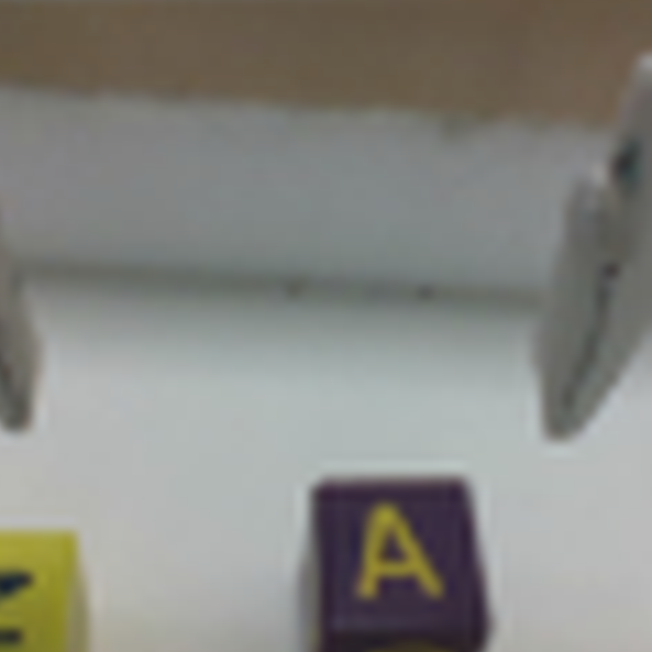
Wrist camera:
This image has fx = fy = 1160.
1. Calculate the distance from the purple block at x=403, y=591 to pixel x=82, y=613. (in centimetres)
6.9 centimetres
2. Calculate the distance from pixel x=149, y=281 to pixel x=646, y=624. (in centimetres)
16.3 centimetres
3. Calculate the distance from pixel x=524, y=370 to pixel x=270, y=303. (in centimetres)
7.5 centimetres
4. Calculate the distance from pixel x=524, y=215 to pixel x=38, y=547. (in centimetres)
15.9 centimetres
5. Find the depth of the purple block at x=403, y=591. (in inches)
9.3 inches
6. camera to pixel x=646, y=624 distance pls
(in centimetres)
28.1 centimetres
